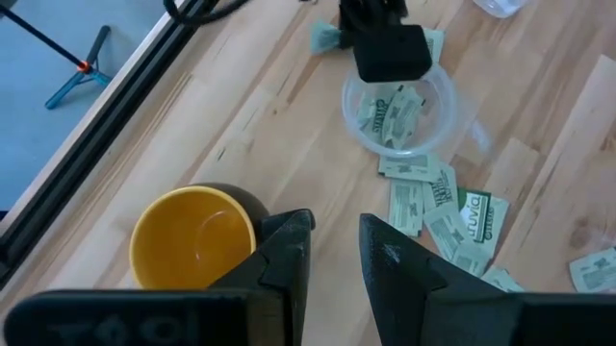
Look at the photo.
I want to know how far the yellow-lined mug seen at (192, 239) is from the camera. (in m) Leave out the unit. 0.285
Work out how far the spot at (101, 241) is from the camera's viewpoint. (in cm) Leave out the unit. 31.6
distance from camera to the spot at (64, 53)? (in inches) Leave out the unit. 40.4
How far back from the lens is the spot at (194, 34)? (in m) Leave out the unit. 0.354
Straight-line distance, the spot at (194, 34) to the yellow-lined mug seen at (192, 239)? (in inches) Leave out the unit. 9.2
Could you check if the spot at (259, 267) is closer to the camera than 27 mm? no
